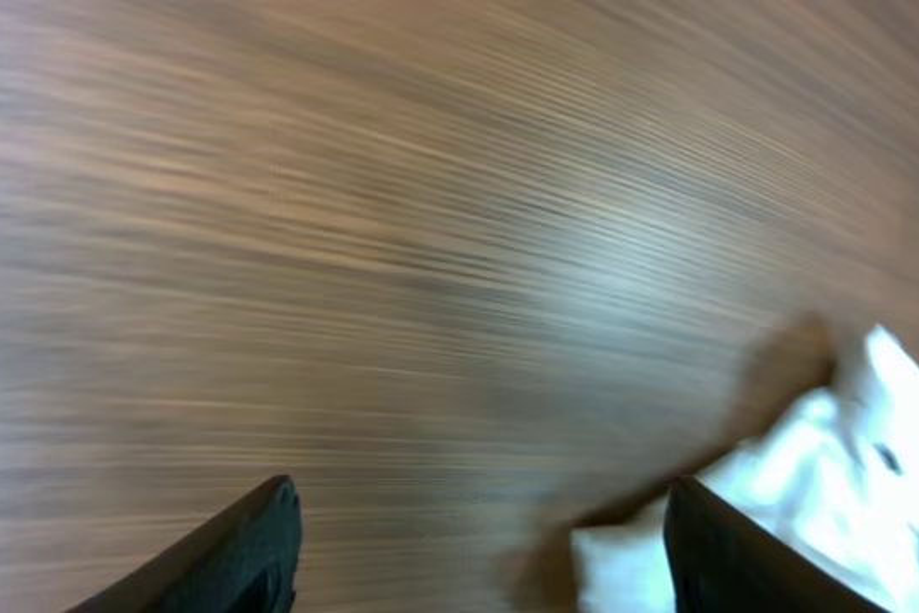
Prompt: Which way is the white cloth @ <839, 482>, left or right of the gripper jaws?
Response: right

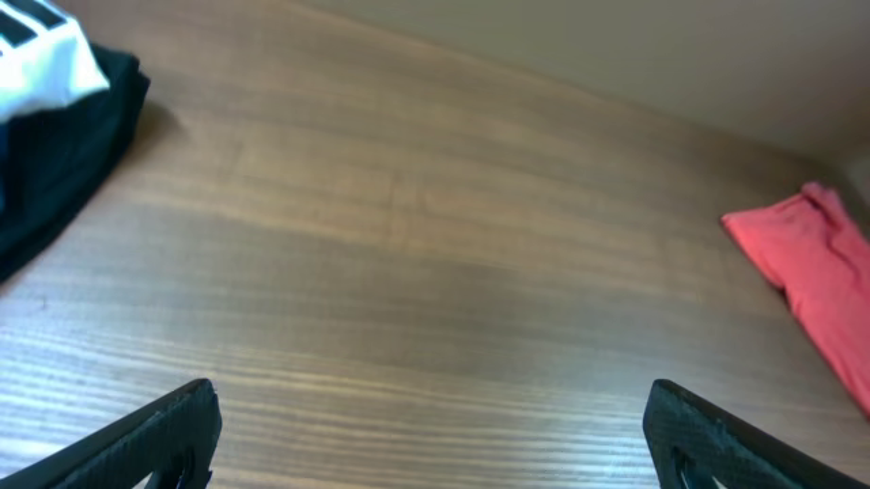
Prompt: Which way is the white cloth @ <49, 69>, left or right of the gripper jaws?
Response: left

